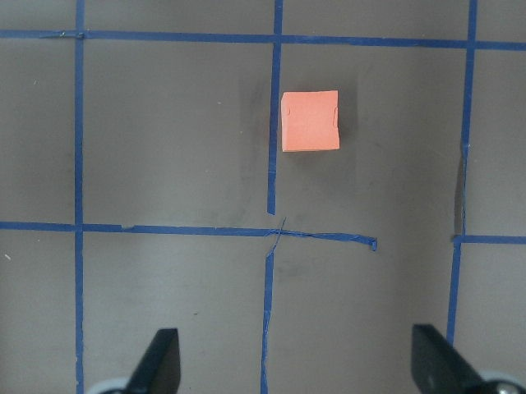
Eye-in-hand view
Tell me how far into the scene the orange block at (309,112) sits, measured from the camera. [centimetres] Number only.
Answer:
41.3
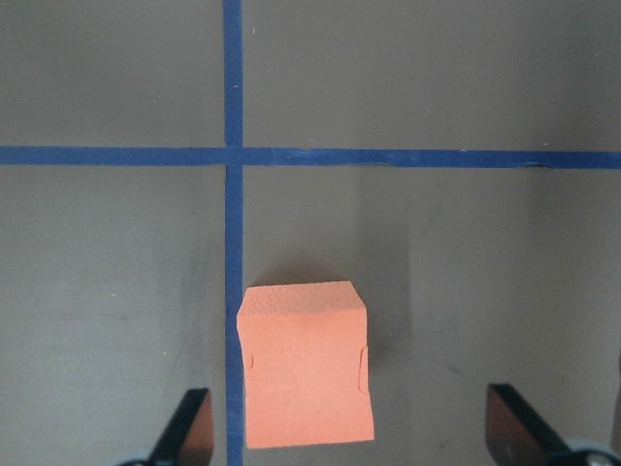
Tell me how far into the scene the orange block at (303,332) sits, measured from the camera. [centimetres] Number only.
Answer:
20.3
